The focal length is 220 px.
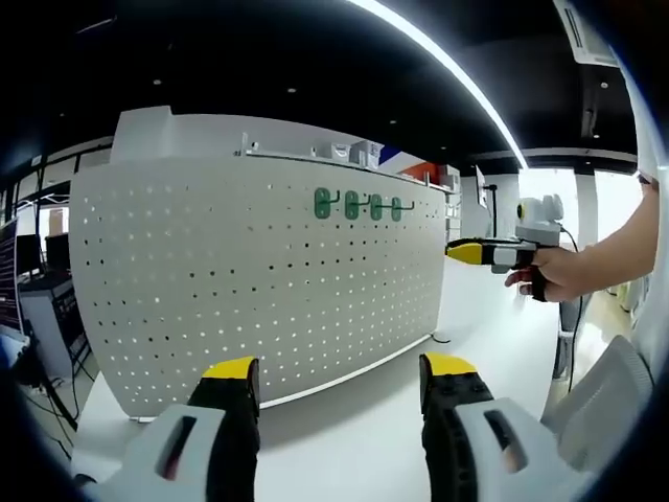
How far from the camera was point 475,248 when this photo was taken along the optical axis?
25.4 cm

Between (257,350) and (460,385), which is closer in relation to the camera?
(460,385)

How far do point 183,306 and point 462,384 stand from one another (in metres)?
0.281

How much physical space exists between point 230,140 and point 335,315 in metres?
2.807

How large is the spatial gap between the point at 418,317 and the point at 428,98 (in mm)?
3226

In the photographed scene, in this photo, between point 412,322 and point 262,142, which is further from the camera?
point 262,142

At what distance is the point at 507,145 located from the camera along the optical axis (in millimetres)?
3329

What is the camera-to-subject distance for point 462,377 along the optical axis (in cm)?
7.6

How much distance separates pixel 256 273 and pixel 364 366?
0.284 m

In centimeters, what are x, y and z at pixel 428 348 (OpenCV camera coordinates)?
(21.8, 22.5, 46.8)

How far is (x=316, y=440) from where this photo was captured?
22.7cm

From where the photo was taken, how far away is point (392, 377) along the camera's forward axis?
375 millimetres

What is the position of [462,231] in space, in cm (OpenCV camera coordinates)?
(315.3, -59.7, 491.9)

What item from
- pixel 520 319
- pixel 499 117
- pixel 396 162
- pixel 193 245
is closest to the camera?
pixel 193 245

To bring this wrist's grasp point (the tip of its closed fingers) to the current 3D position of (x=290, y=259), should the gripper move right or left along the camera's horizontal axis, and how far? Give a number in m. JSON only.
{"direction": "left", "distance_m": 0.061}

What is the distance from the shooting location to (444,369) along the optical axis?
0.085 m

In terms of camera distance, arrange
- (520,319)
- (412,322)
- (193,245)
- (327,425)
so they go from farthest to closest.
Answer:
(520,319)
(412,322)
(327,425)
(193,245)

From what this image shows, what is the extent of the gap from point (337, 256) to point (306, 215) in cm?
7.8

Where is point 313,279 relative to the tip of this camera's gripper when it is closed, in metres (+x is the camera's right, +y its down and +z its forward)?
(-0.032, -0.016, 0.190)

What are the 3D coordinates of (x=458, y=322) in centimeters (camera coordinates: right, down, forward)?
(37.4, 20.8, 58.9)

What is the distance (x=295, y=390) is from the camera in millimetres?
317

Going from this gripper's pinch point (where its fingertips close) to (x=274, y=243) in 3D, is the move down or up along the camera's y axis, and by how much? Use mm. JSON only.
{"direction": "up", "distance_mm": 66}

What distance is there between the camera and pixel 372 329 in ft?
1.299

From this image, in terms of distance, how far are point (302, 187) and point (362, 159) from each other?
2725mm

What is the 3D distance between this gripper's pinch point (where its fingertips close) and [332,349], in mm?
250

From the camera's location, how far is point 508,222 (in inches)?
168.66

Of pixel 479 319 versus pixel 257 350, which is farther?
pixel 479 319
